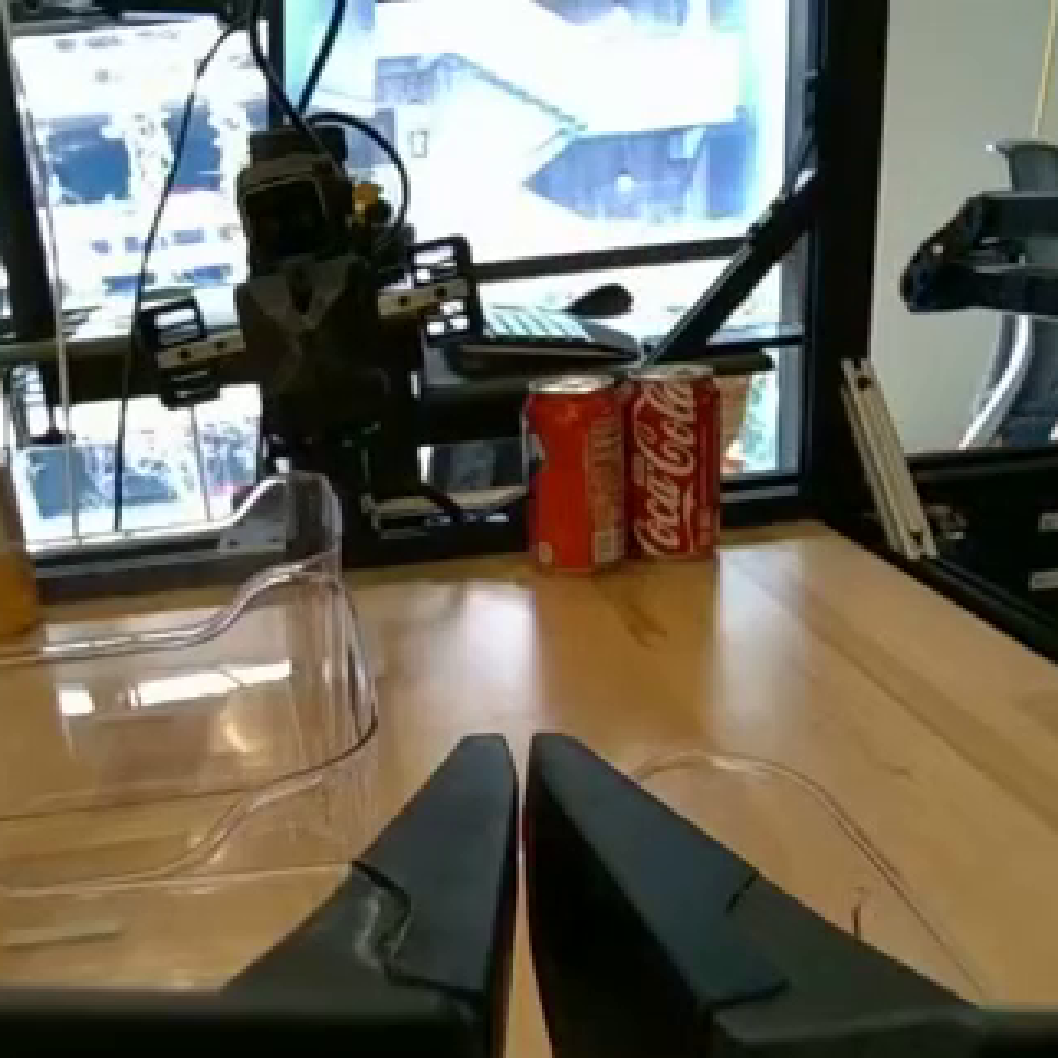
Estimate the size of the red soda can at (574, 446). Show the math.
True span ≈ 12.7 cm
Edge pixels: (572, 375), (579, 569)
Span in the image = √((579 − 572)² + (569 − 375)²) = 194 px
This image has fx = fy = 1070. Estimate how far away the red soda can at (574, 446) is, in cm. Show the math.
Distance = focal length × true span ÷ span in the image = 1070 × 12.7 ÷ 194 = 70.0 cm
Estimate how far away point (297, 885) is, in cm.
40.5
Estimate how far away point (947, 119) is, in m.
2.381
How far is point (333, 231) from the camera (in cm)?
57.1
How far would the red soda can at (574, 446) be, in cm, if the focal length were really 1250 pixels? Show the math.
Distance = focal length × true span ÷ span in the image = 1250 × 12.7 ÷ 194 = 81.8 cm
